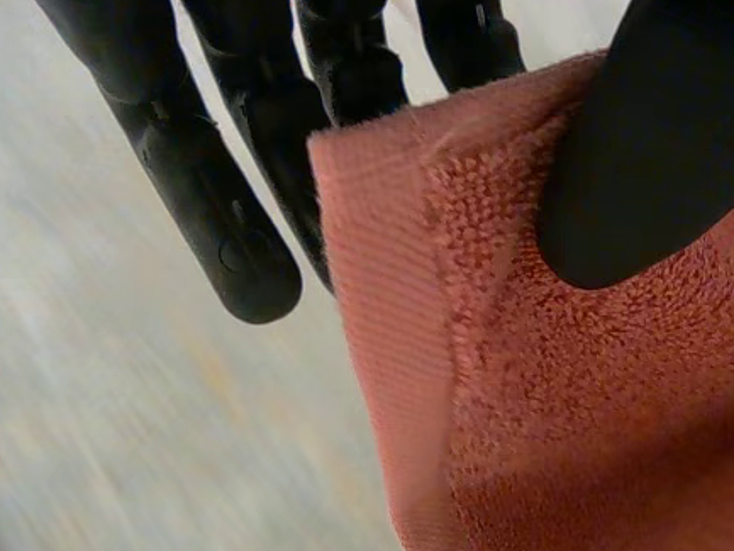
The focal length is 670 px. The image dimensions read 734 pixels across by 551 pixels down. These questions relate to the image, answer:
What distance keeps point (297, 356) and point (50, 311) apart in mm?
215

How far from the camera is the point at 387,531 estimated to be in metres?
0.500

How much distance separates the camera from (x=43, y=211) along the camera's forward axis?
60.7 centimetres

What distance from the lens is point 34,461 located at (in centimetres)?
55.0

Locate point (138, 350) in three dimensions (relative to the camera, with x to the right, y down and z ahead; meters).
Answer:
(-0.186, 0.062, 0.563)

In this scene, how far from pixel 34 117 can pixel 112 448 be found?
0.999 feet

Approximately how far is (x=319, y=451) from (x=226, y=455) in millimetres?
74

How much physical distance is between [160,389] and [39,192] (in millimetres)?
209

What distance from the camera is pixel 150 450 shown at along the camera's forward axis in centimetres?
54.0

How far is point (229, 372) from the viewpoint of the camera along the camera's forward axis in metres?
0.547

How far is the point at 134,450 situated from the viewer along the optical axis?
541 mm

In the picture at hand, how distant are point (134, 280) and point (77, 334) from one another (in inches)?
2.52

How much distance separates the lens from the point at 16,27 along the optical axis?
2.147 ft

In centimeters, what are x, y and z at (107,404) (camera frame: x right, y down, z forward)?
(-20.8, 10.5, 55.4)

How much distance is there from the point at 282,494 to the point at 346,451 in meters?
0.059

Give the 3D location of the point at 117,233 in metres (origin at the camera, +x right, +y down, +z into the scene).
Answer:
(-0.210, -0.035, 0.592)

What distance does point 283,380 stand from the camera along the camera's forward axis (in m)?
0.539

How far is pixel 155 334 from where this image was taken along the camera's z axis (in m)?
0.564
